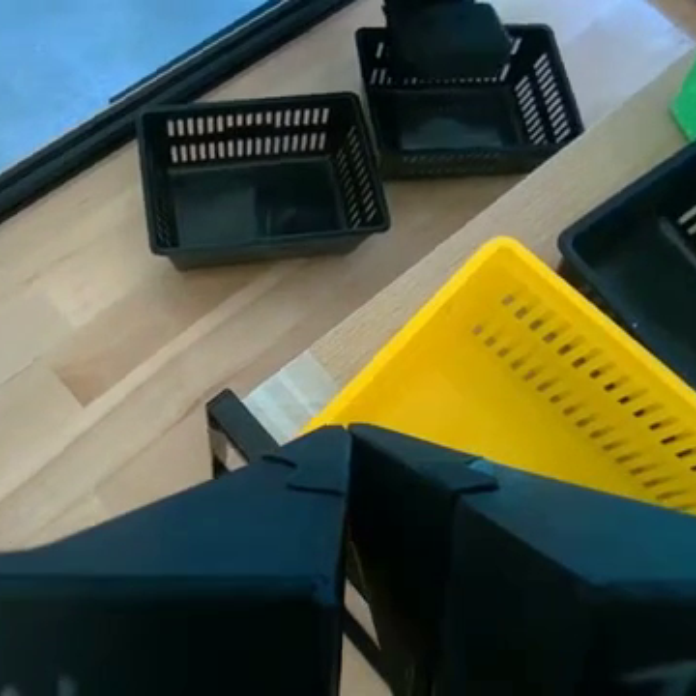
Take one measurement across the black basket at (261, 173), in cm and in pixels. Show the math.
Actual size ≈ 11.4 cm
Edges: (256, 100), (270, 258)
Size in pixels = √((270 - 256)² + (258 - 100)²) = 159 px
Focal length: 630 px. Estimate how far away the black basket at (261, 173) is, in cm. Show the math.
Depth = focal length × actual size / size in pixels = 630 × 11.4 / 159 = 45.2 cm
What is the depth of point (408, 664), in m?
0.070
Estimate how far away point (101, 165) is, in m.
0.468
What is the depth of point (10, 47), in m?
1.507
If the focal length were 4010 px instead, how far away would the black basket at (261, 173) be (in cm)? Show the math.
Depth = focal length × actual size / size in pixels = 4010 × 11.4 / 159 = 287.5 cm
